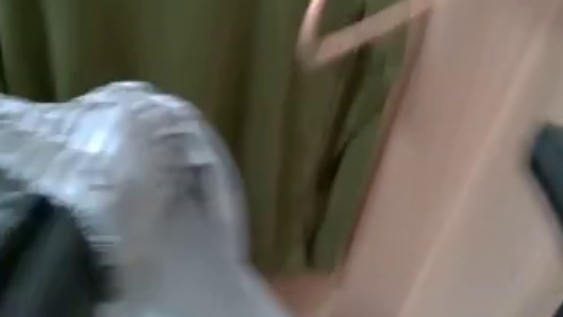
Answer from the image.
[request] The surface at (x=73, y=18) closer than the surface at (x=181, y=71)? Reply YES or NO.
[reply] YES.
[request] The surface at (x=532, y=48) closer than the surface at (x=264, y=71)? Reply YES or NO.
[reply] YES.
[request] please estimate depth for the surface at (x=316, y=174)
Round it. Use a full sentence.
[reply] From the viewpoint of this photo, the surface at (x=316, y=174) is 75 centimeters away.
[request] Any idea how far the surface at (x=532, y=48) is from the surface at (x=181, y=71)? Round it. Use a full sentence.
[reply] The direct distance between the surface at (x=532, y=48) and the surface at (x=181, y=71) works out to 36 centimeters.
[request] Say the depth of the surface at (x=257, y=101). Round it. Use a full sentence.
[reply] Seen from the camera, the surface at (x=257, y=101) lies at a depth of 70 centimeters.
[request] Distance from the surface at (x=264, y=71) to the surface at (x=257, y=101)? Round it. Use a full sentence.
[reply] Between the surface at (x=257, y=101) and the surface at (x=264, y=71), the distance is 4 centimeters.
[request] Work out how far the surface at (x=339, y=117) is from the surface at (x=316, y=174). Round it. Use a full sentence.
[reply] Taking depth into account, the surface at (x=339, y=117) and the surface at (x=316, y=174) are 9 centimeters apart.
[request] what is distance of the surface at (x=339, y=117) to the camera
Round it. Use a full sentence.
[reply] The range from the camera to the surface at (x=339, y=117) is 70 centimeters.
